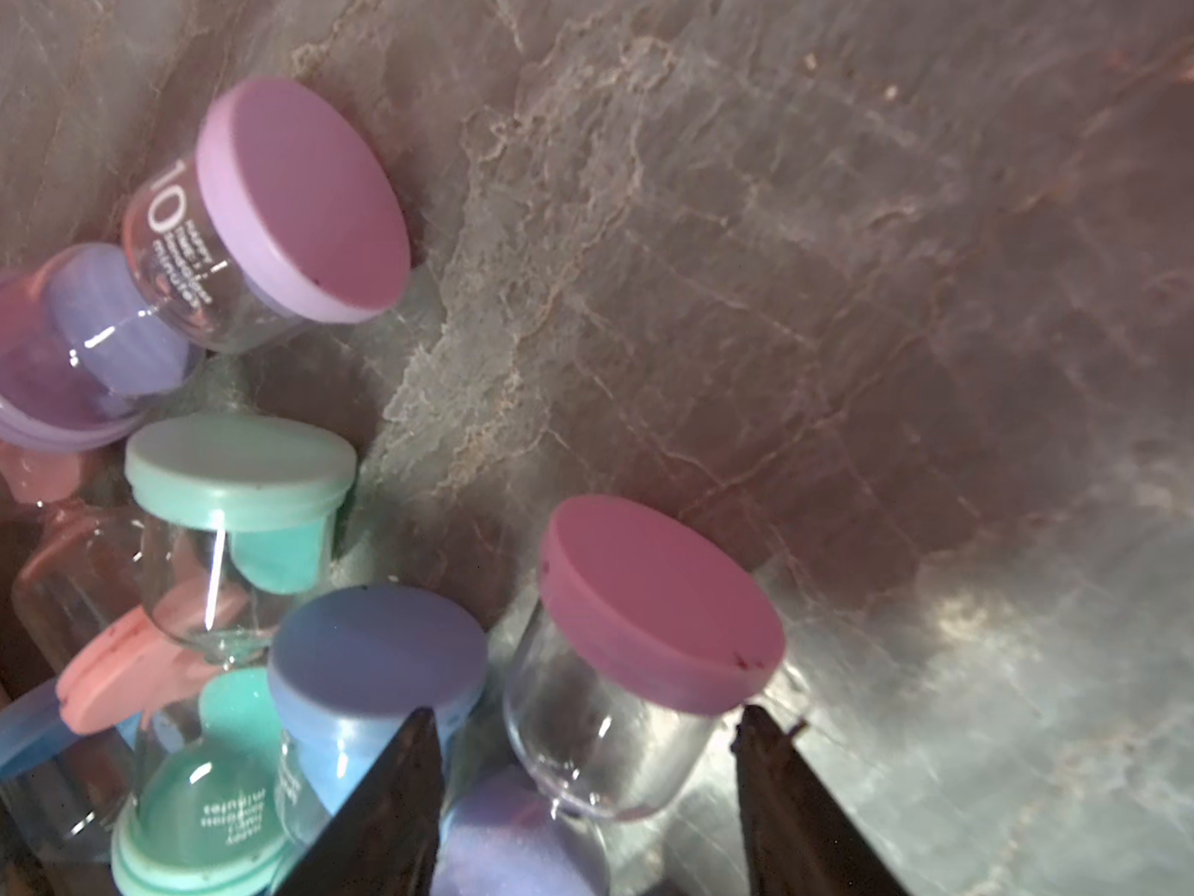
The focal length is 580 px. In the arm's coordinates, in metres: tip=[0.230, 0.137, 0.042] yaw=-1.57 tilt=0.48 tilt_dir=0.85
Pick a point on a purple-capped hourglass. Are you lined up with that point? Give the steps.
Purple-capped hourglass: at (522, 870)
Spot straight below the gripper: (642, 642)
Offset right in the picture ≈ -0.014 m
Offset up in the picture ≈ -0.030 m
Picture right, in the arm's axes = (cos(yaw), sin(yaw)) = (cos(-1.57), sin(-1.57)) = (0.001, -1.000)
Picture up, in the arm's axes = (-sin(yaw), cos(yaw)) = (1.000, 0.001)
Move = offset right × picture right + offset up × picture up = -0.014 × (0.001, -1.000) + (-0.030) × (1.000, 0.001) = (-0.030, 0.014) m
Goal = tip + move = (0.230, 0.137) + (-0.030, 0.014) = (0.200, 0.151) m
Distance to move = √((-0.030)² + 0.014²) = 0.033 m
Lined up (within 0.02 m)? 0.033 ≥ 0.02, so no
